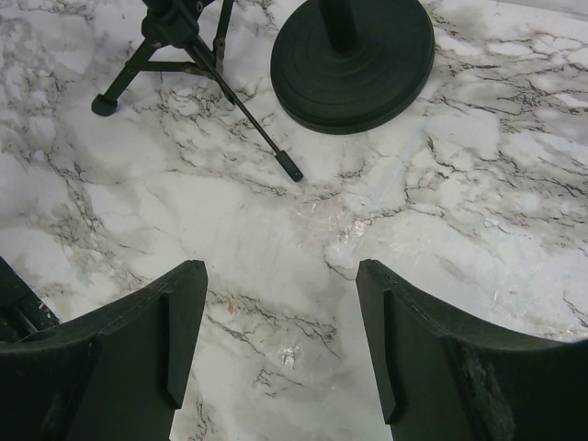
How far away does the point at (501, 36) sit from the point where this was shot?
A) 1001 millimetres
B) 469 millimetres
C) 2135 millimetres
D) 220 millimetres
D
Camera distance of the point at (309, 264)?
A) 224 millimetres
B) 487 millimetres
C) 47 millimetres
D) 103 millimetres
A
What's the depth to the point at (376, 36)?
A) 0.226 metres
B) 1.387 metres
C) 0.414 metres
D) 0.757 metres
A
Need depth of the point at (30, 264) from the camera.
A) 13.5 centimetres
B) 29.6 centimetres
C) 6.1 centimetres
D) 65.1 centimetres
B
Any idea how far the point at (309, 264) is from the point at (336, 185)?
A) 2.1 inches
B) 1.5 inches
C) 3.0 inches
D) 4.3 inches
A
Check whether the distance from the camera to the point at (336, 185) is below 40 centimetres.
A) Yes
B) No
A
